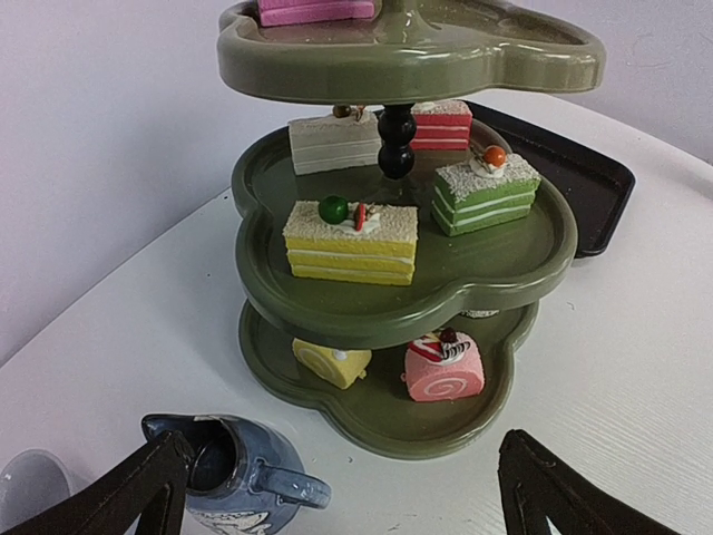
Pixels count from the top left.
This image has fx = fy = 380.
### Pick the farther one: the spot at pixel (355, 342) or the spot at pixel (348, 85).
spot at pixel (355, 342)

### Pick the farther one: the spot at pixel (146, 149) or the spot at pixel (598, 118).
spot at pixel (598, 118)

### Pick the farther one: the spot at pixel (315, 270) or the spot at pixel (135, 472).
spot at pixel (315, 270)

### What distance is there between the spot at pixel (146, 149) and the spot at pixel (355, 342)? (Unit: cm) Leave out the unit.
39.6

